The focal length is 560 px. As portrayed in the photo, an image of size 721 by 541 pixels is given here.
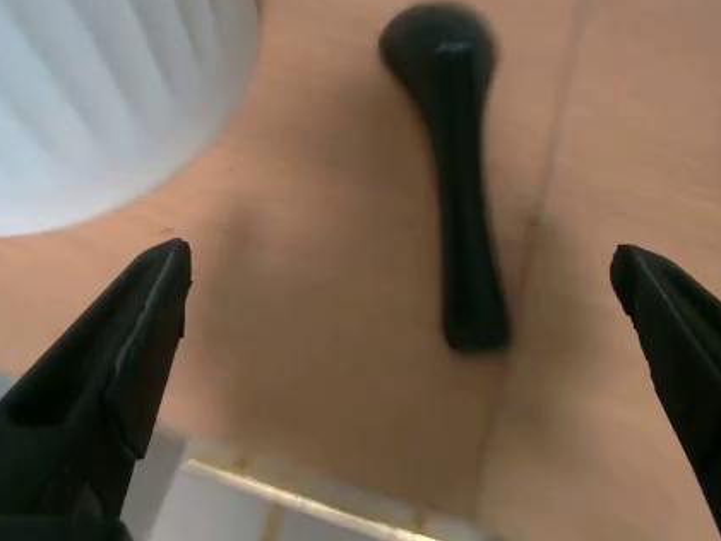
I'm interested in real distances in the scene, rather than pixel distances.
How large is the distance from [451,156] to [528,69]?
7.9 centimetres

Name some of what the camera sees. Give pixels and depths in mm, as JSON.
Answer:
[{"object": "spoon", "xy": [449, 170], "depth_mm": 186}, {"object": "holder", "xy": [41, 84], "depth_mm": 133}]

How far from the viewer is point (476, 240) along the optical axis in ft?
0.590

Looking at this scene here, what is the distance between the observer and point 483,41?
0.672ft

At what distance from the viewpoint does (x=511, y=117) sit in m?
0.222

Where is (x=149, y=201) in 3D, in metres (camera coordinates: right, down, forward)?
(-0.074, -0.024, 0.196)

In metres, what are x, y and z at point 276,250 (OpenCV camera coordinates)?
(-0.029, -0.007, 0.192)

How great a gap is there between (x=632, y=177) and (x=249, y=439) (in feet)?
0.557

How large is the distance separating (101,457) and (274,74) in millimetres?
174

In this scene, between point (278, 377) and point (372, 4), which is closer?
point (278, 377)

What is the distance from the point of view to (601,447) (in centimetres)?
17.1

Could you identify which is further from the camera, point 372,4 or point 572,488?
point 372,4

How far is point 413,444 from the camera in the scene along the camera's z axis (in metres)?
0.169

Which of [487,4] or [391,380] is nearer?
[391,380]

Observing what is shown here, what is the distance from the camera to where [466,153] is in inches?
7.34

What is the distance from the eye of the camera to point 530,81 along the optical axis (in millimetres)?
232

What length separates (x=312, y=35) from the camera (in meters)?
0.228

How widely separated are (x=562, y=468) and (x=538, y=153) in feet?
0.381
